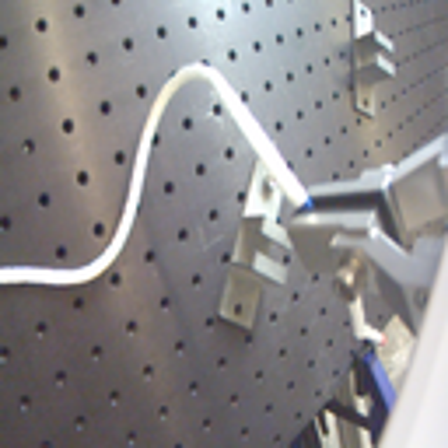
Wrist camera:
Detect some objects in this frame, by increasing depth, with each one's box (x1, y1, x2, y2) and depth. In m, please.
- silver metal bracket: [217, 161, 290, 329], 0.232 m
- silver metal bracket: [354, 0, 396, 116], 0.317 m

